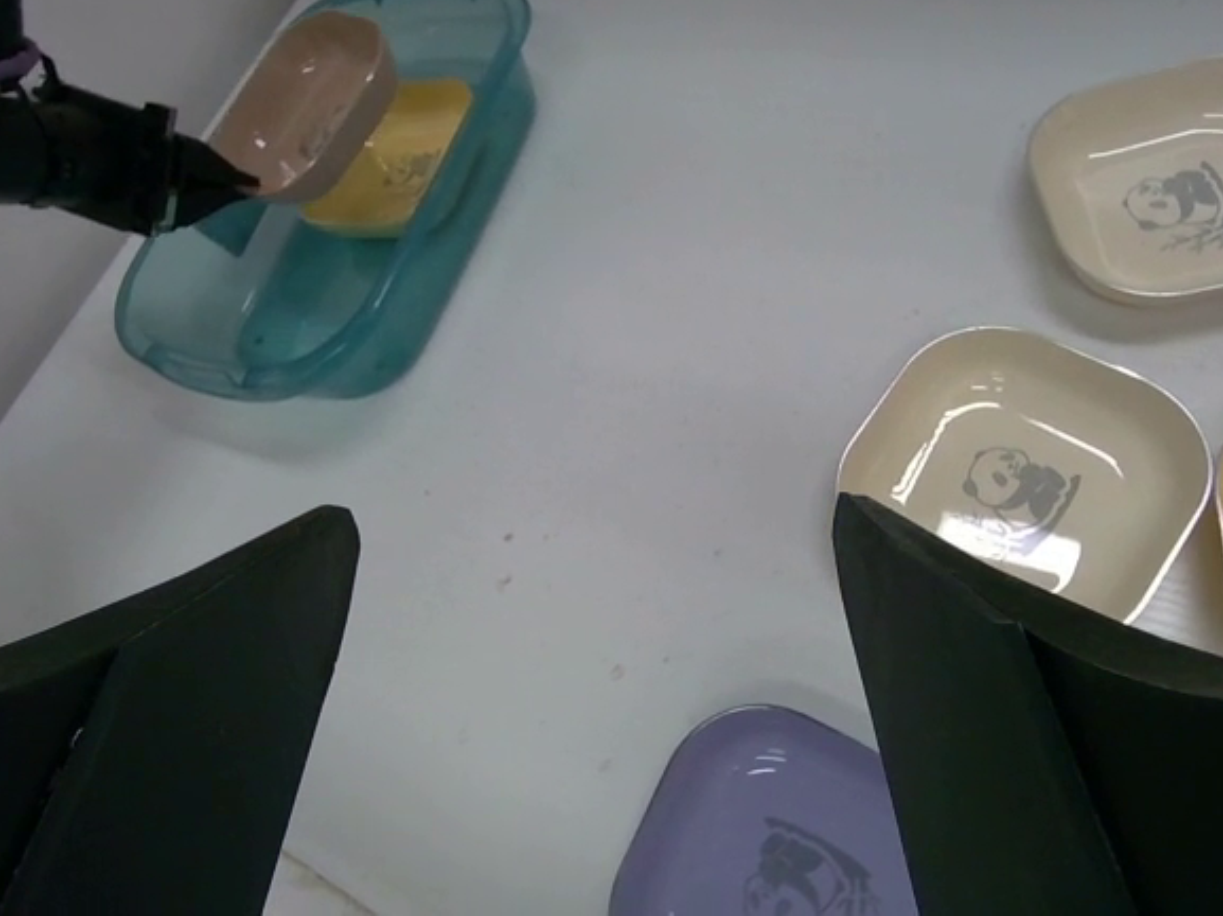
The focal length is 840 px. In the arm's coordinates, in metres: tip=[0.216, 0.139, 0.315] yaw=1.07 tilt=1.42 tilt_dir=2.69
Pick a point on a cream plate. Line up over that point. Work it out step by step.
Cream plate: at (1054, 465)
Going straight down, the gripper lands at: (820, 754)
Error right in the picture: about 0.130 m
Error up in the picture: about 0.128 m
Picture right, in the arm's axes = (cos(yaw), sin(yaw)) = (cos(1.07), sin(1.07)) = (0.480, 0.877)
Picture up, in the arm's axes = (-sin(yaw), cos(yaw)) = (-0.877, 0.480)
Move = error right * picture right + error up * picture up = 0.130 * (0.480, 0.877) + 0.128 * (-0.877, 0.480) = (-0.050, 0.175) m
Goal = tip + move = (0.216, 0.139) + (-0.050, 0.175) = (0.166, 0.314) m
Distance to move = sqrt((-0.050)^2 + 0.175^2) = 0.182 m
Lined up to begin with (within 0.02 m)? 0.182 >= 0.02, so no
